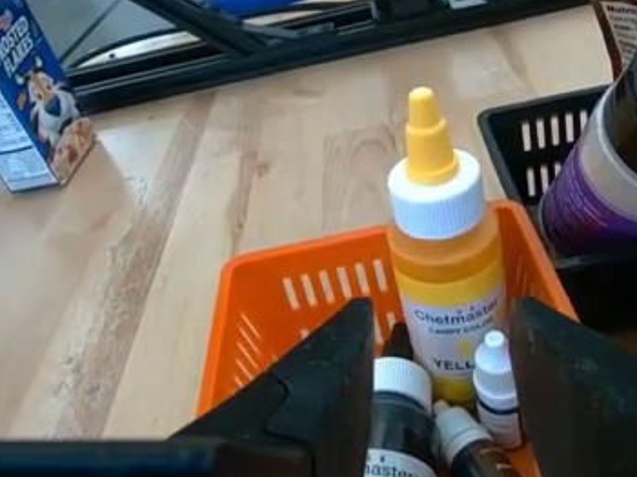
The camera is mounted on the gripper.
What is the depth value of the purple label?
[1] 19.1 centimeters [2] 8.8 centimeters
[1]

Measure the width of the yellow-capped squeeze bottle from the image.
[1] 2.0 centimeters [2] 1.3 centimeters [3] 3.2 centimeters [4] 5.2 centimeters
[3]

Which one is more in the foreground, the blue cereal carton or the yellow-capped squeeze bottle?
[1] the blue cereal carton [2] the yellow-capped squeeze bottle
[2]

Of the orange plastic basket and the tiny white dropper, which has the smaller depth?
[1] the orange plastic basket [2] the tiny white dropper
[2]

